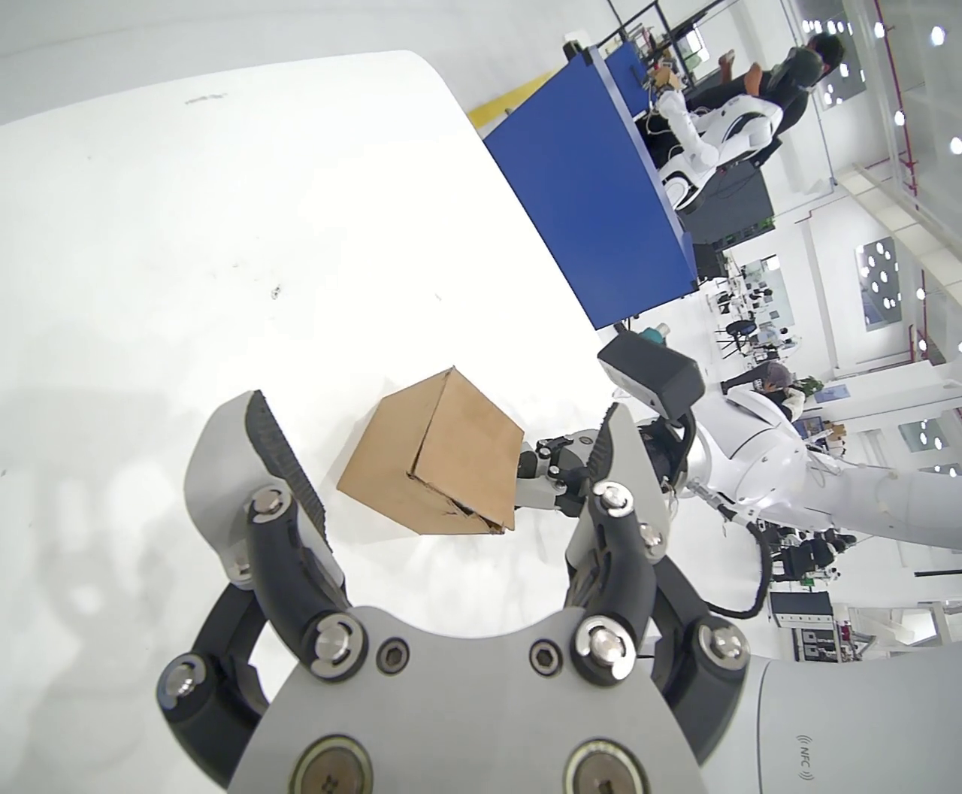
[request] Depth to the carton, please.
a) 20.0cm
b) 28.4cm
c) 14.0cm
d) 40.3cm
[reply] a) 20.0cm
[request] the carton how wide
a) 11.7cm
b) 30.4cm
c) 49.0cm
d) 18.8cm
[reply] a) 11.7cm
